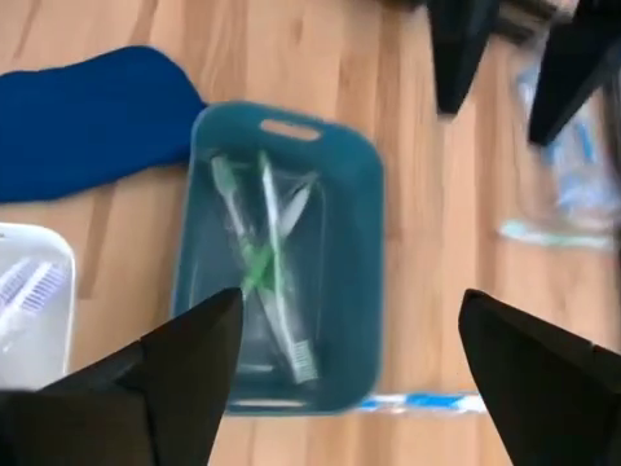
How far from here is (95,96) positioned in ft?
1.045

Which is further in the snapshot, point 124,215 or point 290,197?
point 290,197

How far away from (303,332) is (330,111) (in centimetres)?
21.1

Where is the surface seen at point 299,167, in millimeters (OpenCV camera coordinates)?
(-9, -56, 363)

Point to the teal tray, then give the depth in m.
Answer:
(352,259), 0.340 m

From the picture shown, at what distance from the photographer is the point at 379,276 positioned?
11.74 inches

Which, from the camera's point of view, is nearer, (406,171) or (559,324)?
(406,171)

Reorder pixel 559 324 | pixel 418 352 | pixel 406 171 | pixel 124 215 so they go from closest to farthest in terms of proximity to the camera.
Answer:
pixel 124 215 < pixel 418 352 < pixel 406 171 < pixel 559 324

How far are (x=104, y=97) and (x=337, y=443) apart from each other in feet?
1.086

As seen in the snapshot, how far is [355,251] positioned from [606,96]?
491mm

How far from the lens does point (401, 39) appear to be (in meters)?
0.461

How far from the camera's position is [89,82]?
1.052ft

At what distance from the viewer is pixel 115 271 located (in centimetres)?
31.0

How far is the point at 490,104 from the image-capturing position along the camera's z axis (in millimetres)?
492

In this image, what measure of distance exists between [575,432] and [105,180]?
32.1cm

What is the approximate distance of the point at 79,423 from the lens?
4.5 centimetres

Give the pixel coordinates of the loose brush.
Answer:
(417, 403)

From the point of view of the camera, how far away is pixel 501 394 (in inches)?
3.39

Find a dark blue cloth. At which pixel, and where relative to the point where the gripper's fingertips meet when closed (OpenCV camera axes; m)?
[54, 123], offset (-0.196, -0.098, 0.195)

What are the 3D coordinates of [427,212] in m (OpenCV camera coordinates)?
(0.119, -0.020, 0.427)
